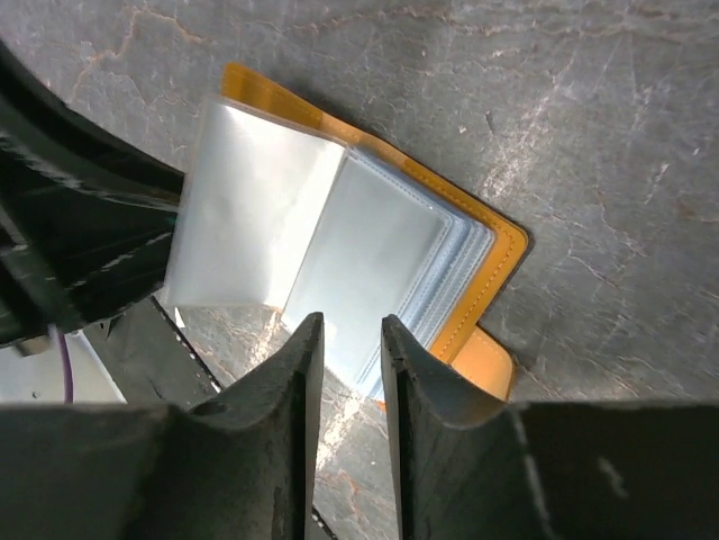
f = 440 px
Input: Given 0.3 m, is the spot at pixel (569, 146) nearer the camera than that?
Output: yes
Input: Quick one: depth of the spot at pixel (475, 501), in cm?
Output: The spot at pixel (475, 501) sits about 5.0 cm away.
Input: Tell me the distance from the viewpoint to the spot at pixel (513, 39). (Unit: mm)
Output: Estimated at 148 mm.
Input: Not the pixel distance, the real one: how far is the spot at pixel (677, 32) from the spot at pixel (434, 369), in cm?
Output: About 11.7 cm, straight-line.
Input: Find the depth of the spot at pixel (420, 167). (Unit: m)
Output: It's 0.175 m away.
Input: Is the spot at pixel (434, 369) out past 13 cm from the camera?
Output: no
